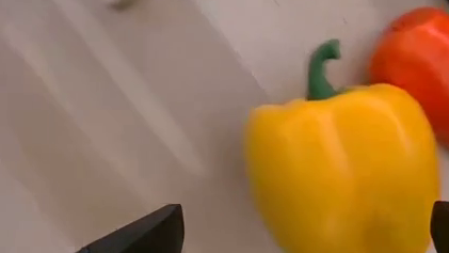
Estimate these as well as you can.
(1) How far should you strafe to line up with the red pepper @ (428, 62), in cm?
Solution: Right: 5.3 cm.
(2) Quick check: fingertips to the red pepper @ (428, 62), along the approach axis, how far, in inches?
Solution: ~1.9 in.
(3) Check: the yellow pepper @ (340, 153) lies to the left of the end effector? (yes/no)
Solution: No.
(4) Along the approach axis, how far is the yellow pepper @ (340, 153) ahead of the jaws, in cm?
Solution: ~1.7 cm.
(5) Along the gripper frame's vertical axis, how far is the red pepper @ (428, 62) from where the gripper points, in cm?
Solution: Up: 4.7 cm.
